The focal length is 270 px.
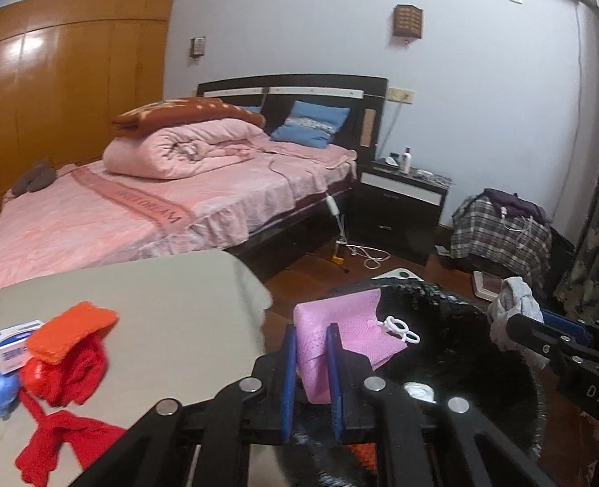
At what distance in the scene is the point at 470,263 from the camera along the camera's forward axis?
53.56 inches

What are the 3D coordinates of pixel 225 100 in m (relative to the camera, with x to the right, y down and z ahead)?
(-0.694, -1.334, 2.224)

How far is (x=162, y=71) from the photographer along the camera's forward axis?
2.653 m

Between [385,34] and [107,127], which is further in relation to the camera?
[107,127]

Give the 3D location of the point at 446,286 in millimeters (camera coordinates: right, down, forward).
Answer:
(771, 219, 1273)

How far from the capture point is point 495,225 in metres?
1.201

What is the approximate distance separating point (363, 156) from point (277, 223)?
901 mm

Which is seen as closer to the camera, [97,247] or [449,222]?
[97,247]

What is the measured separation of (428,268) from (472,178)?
664 millimetres

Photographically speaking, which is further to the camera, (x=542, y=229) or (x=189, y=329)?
(x=542, y=229)

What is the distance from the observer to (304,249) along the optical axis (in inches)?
56.76

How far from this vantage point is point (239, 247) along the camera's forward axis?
1013 mm

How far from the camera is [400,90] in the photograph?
4.888 ft

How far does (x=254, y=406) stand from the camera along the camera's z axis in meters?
0.069

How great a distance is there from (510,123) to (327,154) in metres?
1.191

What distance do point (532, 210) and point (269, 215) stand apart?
1.393 m

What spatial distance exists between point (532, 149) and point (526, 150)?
4.9cm

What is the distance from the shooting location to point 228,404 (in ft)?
0.212

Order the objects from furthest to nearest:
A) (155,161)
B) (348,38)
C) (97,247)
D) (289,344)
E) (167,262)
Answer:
(348,38), (155,161), (97,247), (167,262), (289,344)

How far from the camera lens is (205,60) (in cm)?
227.3

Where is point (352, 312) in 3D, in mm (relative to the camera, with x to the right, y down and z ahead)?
(28, 36, 139)

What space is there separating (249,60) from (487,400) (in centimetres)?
263.6

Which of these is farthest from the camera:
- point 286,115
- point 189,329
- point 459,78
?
point 286,115
